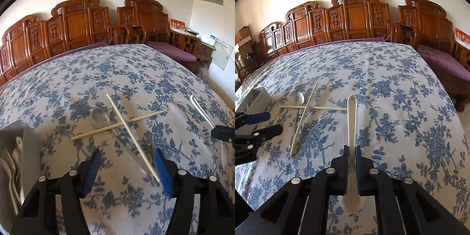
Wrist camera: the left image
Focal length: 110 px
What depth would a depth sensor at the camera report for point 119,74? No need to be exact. 314 millimetres.
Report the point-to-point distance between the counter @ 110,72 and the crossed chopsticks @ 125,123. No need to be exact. 197 millimetres.
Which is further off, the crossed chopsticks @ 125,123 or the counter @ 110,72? The counter.
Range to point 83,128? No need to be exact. 198 millimetres.
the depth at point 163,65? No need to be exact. 374 millimetres.
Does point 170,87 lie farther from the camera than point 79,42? No.
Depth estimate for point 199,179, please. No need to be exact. 54 millimetres.
